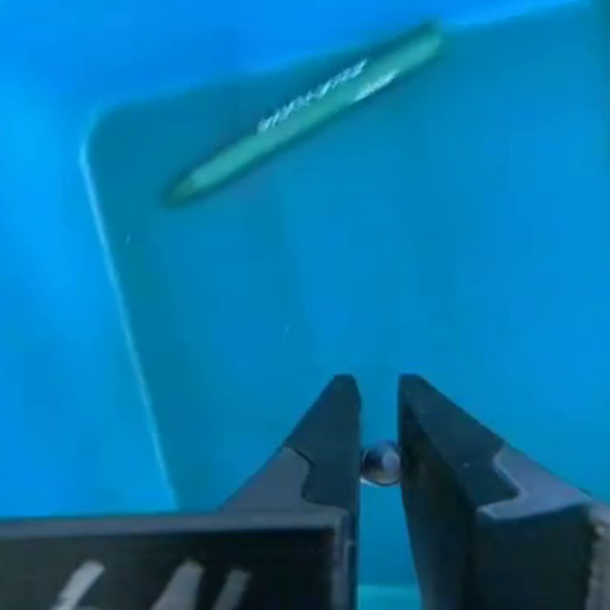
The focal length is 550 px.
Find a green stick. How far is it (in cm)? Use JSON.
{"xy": [304, 109], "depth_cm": 14.4}
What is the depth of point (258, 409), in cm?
17.8
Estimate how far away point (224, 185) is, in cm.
15.9
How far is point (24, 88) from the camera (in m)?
0.140
